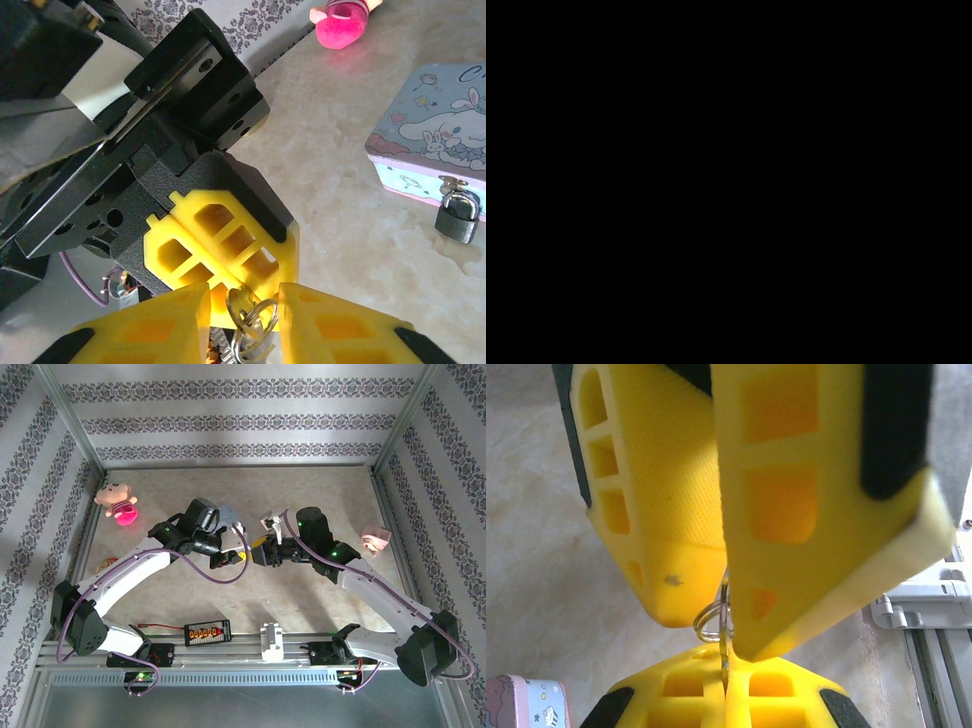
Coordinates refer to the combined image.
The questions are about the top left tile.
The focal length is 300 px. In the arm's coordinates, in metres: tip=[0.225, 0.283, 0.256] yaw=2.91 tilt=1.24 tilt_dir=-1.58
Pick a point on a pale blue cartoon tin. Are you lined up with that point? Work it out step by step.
Pale blue cartoon tin: at (425, 126)
Where the gripper would land if lowered vertically: (264, 304)
Gap right in the picture ≈ 0.101 m
Gap up in the picture ≈ 0.192 m
Picture right, in the arm's axes = (cos(yaw), sin(yaw)) = (cos(2.91), sin(2.91)) = (-0.973, 0.230)
Picture up, in the arm's axes = (-sin(yaw), cos(yaw)) = (-0.230, -0.973)
Move = gap right · picture right + gap up · picture up = 0.101 · (-0.973, 0.230) + 0.192 · (-0.230, -0.973) = (-0.142, -0.164) m
Goal = tip + move = (0.225, 0.283) + (-0.142, -0.164) = (0.083, 0.119) m
Length of the move = √((-0.142)² + (-0.164)²) = 0.217 m
Lined up (within 0.02 m)? 0.217 ≥ 0.02, so no
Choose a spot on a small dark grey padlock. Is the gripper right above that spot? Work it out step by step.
Small dark grey padlock: at (458, 216)
Where the gripper would land if lowered vertically: (264, 304)
Gap right in the picture ≈ 0.094 m
Gap up in the picture ≈ 0.119 m
Picture right, in the arm's axes = (cos(yaw), sin(yaw)) = (cos(2.91), sin(2.91)) = (-0.973, 0.230)
Picture up, in the arm's axes = (-sin(yaw), cos(yaw)) = (-0.230, -0.973)
Move = gap right · picture right + gap up · picture up = 0.094 · (-0.973, 0.230) + 0.119 · (-0.230, -0.973) = (-0.119, -0.094) m
Goal = tip + move = (0.225, 0.283) + (-0.119, -0.094) = (0.106, 0.189) m
Length of the move = √((-0.119)² + (-0.094)²) = 0.152 m
Lined up (within 0.02 m)? 0.152 ≥ 0.02, so no
